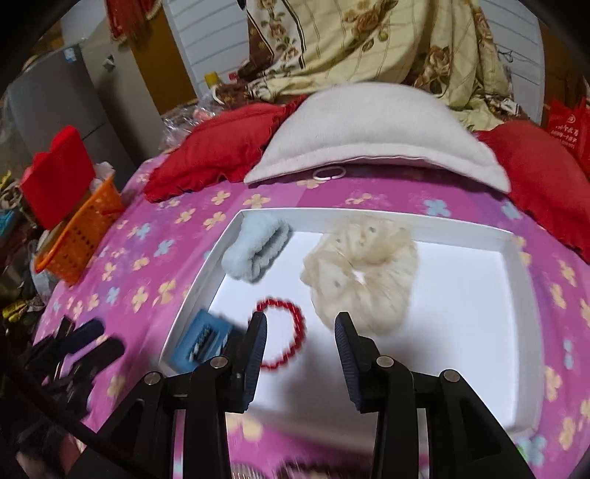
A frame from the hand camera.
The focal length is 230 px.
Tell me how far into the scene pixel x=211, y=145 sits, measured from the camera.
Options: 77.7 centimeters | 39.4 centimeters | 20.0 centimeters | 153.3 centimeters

39.4 centimeters

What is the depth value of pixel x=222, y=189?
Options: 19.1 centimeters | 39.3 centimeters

39.3 centimeters

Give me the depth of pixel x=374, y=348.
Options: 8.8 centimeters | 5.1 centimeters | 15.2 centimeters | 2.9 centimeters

8.8 centimeters

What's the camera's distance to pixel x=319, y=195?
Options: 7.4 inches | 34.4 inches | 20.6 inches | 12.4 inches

12.4 inches

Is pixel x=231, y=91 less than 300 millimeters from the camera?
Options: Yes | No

No

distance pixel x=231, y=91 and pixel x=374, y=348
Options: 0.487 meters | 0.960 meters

0.960 meters

